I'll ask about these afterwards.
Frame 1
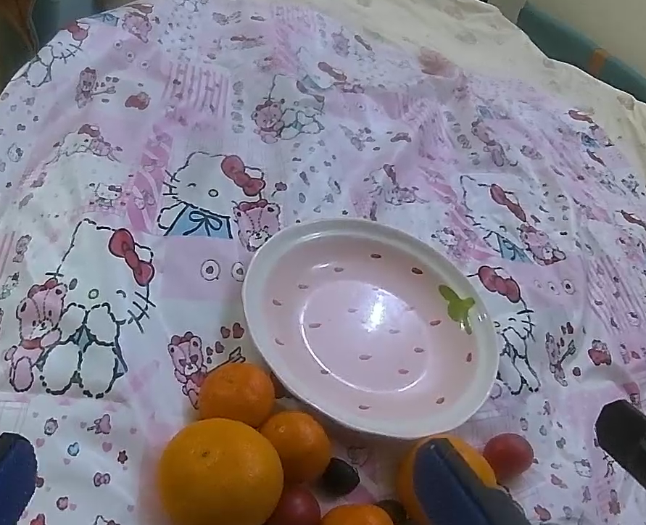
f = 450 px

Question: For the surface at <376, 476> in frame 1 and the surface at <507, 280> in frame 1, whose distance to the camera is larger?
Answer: surface at <507, 280> in frame 1

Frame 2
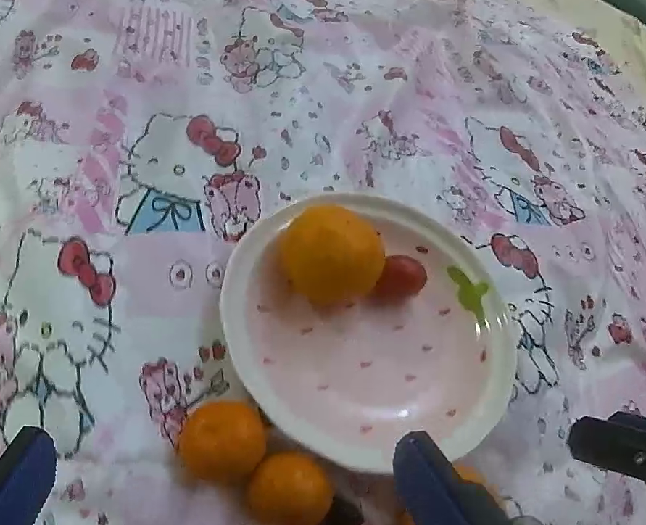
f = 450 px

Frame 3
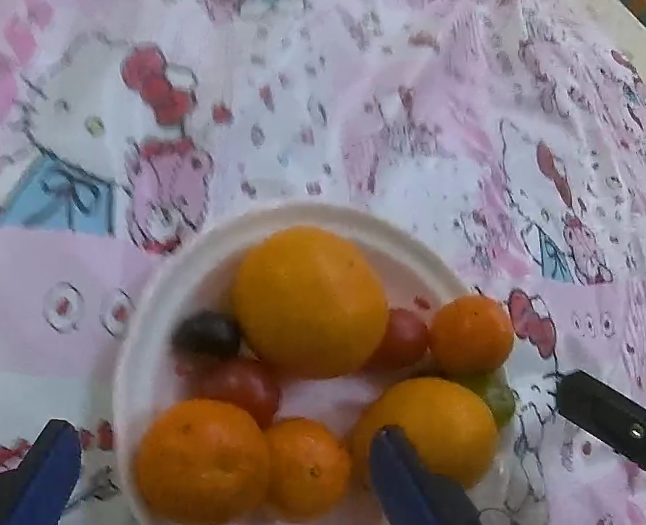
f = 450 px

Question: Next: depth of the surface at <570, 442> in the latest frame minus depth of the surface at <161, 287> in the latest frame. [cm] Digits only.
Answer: 10.6

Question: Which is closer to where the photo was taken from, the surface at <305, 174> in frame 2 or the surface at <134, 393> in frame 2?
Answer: surface at <134, 393> in frame 2

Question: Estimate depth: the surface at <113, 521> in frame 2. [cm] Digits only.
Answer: 17.4

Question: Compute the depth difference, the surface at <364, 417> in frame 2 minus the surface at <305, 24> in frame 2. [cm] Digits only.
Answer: -23.2

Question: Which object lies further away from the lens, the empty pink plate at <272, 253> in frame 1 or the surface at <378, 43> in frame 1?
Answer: surface at <378, 43> in frame 1

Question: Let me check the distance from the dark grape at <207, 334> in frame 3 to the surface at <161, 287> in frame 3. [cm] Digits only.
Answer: 2.6

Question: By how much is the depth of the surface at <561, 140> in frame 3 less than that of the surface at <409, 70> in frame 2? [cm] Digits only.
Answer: 9.2

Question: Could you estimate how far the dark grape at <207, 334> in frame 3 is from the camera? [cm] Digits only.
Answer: 16.6

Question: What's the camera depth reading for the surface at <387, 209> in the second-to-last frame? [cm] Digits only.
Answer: 33.7

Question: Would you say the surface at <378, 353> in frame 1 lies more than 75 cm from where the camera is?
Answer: nope

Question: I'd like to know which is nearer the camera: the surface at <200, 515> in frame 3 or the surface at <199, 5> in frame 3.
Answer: surface at <200, 515> in frame 3

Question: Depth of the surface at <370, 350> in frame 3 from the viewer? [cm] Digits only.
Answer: 17.9

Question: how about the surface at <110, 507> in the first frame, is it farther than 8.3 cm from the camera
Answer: yep

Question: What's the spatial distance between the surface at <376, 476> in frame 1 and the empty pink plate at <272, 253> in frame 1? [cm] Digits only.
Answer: 17.8

